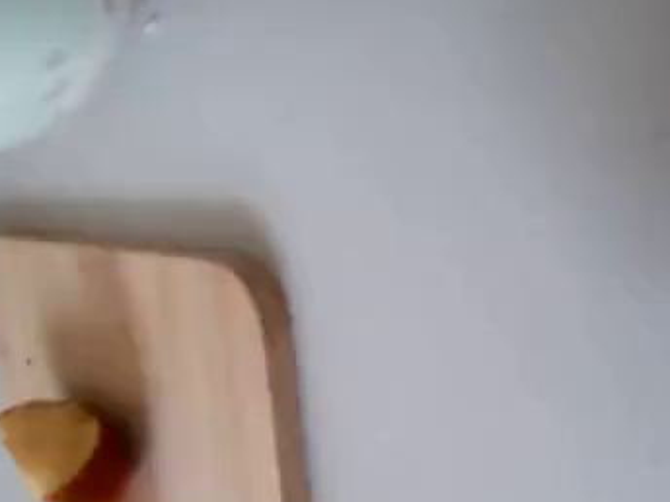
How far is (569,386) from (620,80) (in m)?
0.05

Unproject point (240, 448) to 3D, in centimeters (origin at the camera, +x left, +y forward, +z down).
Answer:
(2.4, 16.5, 5.0)

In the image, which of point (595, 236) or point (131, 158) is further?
point (131, 158)

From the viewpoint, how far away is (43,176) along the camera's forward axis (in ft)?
0.72

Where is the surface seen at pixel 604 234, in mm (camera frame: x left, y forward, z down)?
(-42, 108, -2)

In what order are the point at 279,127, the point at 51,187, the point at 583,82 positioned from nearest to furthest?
1. the point at 583,82
2. the point at 279,127
3. the point at 51,187

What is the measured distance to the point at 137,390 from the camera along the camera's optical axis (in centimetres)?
19.1

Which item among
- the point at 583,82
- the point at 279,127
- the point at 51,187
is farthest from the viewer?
the point at 51,187

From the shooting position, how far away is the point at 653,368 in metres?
0.11

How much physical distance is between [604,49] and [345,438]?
0.10 meters

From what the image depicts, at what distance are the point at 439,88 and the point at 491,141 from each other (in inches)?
0.53

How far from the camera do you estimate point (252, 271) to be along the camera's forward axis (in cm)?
15.7

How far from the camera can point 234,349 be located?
0.16 meters

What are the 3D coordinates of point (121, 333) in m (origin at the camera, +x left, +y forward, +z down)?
(0.060, 0.190, 0.023)

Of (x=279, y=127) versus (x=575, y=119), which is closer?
(x=575, y=119)

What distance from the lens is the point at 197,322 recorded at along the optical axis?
0.17 meters

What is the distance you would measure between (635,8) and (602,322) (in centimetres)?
4.6

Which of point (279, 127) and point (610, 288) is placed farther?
point (279, 127)

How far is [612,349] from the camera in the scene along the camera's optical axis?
10.9 cm

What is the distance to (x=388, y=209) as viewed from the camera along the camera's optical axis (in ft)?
0.44

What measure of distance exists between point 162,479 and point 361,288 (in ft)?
0.31

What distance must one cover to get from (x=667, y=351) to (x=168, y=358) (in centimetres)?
12.1

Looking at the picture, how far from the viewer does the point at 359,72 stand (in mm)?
133
